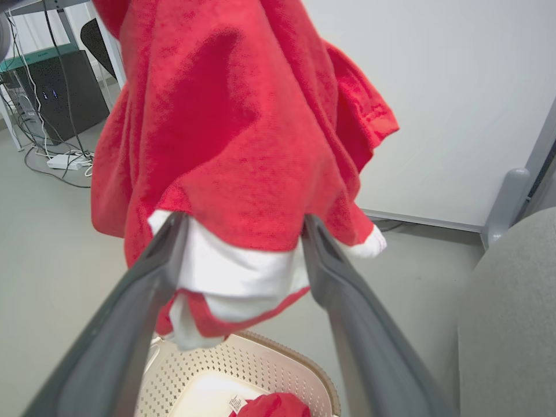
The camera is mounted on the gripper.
The camera sees the point at (513, 58) at a depth of 20 in.
The additional distance from the camera to the dark cabinet at (62, 86), beyond the point at (374, 122), is 54 in.
The point at (326, 387) lies at roughly 15 in from the camera.
The camera is separated from the point at (296, 369) by 16 in.
Of the pair the point at (45, 299) and the point at (152, 260), the one farther out is the point at (45, 299).
The point at (196, 388) lies at roughly 20 in from the camera.
